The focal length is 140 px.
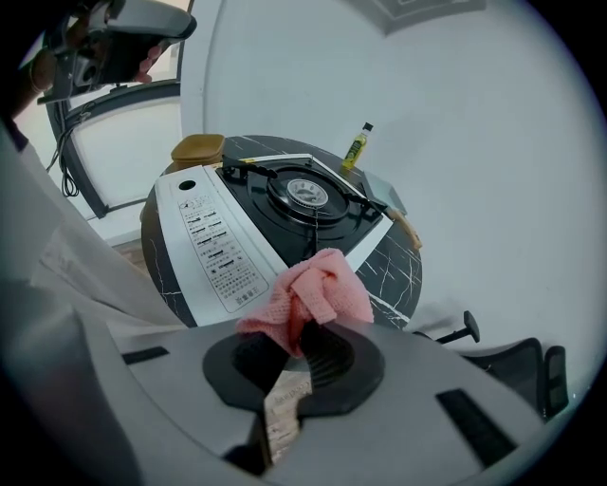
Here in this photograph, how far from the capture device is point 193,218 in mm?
131

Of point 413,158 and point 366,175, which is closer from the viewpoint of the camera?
point 366,175

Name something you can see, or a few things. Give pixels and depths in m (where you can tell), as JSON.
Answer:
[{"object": "cloth", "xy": [318, 289], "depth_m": 0.097}, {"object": "stove", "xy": [294, 203]}]

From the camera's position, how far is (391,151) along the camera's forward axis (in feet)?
2.249

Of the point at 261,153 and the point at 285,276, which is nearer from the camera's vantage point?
the point at 285,276

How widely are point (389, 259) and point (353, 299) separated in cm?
28.3

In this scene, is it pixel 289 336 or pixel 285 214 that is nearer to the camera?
pixel 289 336

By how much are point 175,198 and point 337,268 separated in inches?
7.72

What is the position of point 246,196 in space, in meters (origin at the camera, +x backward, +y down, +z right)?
(-0.174, -0.056, -0.071)

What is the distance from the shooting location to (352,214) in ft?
0.717

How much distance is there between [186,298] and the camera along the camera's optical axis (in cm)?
9.1

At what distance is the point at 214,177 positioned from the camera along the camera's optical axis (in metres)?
0.179

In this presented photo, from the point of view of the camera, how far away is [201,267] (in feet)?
0.353

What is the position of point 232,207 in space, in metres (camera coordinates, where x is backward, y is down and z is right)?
(-0.156, -0.037, -0.080)

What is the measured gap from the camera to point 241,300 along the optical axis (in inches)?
4.08

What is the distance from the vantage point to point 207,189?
16.0cm

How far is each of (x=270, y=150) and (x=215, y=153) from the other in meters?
0.254

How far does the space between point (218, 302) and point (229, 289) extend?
1.3 centimetres
